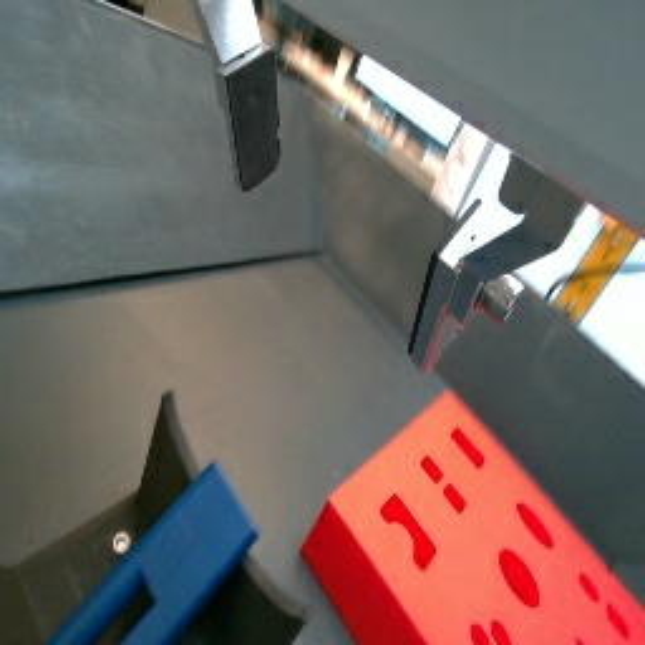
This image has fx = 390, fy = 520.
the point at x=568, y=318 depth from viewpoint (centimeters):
48.9
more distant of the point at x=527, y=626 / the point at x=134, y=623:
point at x=527, y=626
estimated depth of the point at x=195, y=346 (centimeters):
37.4
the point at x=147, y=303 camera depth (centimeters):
37.9
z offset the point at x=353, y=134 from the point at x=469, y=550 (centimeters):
32.1
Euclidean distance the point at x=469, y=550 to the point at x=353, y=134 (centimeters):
48.0
